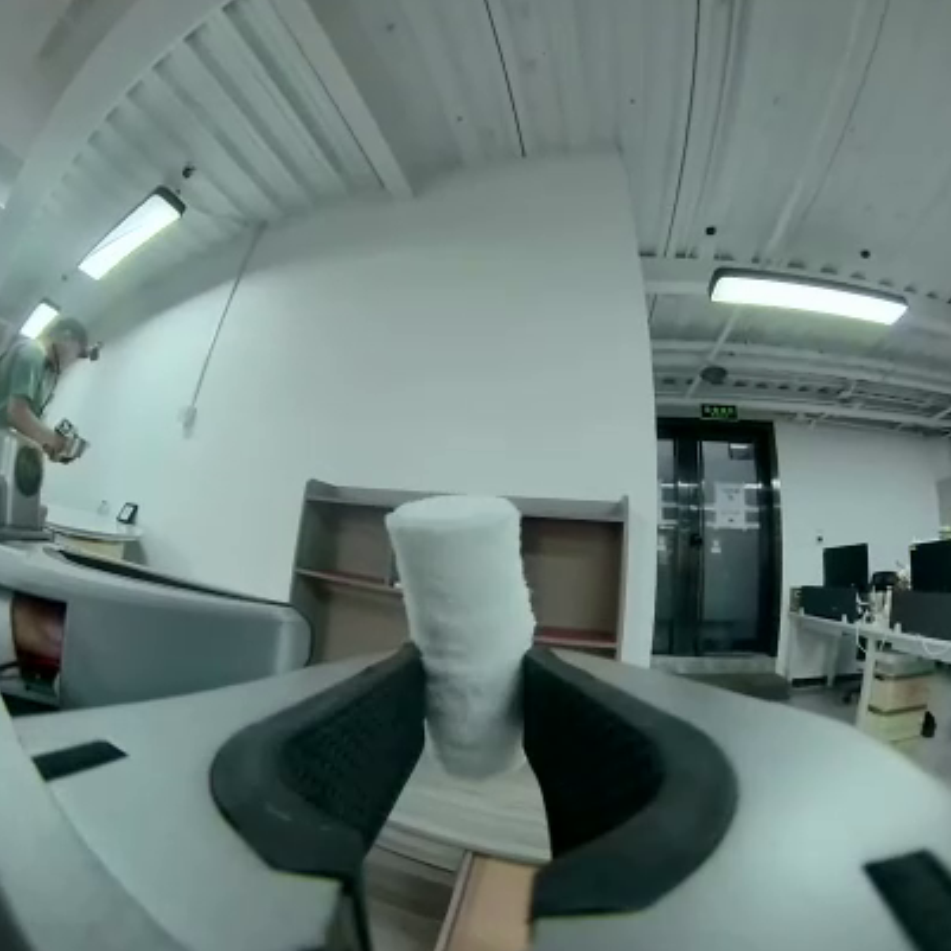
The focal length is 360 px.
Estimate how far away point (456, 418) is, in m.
1.06
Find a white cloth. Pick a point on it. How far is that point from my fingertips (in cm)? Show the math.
Where the fingertips would meet: at (450, 639), depth ≈ 10.7 cm
White cloth: at (454, 544), depth ≈ 9.3 cm
Ahead = object depth - fingertip depth = 9.3 - 10.7 = -1.4 cm
Right of the fingertips ≈ 0.2 cm
Down from the fingertips ≈ -3.4 cm
Distance = √(ahead² + right² + down²) = √((-1.4)² + 0.2² + (-3.4)²) = 3.7 cm
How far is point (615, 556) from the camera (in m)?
0.86
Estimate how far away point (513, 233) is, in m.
1.20
